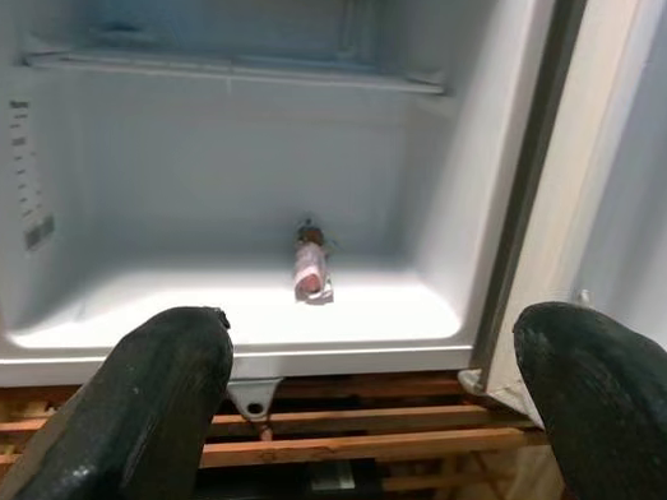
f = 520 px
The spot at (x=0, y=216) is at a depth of 35.6 cm.
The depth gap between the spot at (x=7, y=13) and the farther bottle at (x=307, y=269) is 11.0 cm.
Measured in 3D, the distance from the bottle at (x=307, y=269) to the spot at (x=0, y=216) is 24.0 cm.
